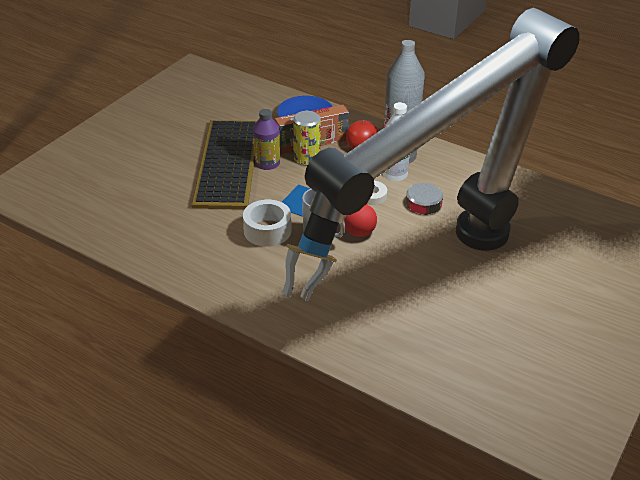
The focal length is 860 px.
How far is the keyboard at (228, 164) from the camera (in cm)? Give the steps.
True size: about 13.2 cm
Edge pixels: (201, 161), (253, 168)
Size in pixels = sqrt((253 - 201)^2 + (168 - 161)^2) = 52 px
Depth = focal length * true size / size in pixels = 860 * 13.2 / 52 = 218.3 cm
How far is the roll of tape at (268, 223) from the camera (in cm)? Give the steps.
True size: about 10.3 cm
Edge pixels: (243, 223), (290, 223)
Size in pixels = 290 - 243 = 47 px
Depth = focal length * true size / size in pixels = 860 * 10.3 / 47 = 188.5 cm
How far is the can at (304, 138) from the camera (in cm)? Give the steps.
True size: about 6.1 cm
Edge pixels: (294, 138), (319, 138)
Size in pixels = 319 - 294 = 25 px
Depth = focal length * true size / size in pixels = 860 * 6.1 / 25 = 209.8 cm
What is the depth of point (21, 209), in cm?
199.9
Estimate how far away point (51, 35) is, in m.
3.935
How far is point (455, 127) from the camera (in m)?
3.385
